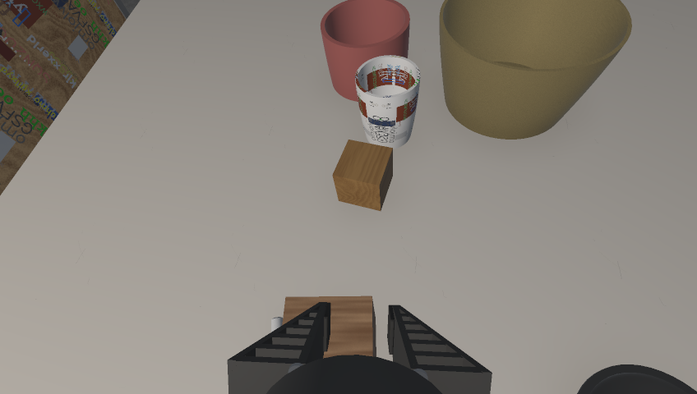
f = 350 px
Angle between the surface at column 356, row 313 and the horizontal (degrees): 0°
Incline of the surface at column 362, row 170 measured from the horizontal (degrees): 0°
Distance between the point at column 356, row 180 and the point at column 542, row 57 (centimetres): 28.4 cm
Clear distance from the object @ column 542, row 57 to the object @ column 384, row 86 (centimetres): 3.1 cm
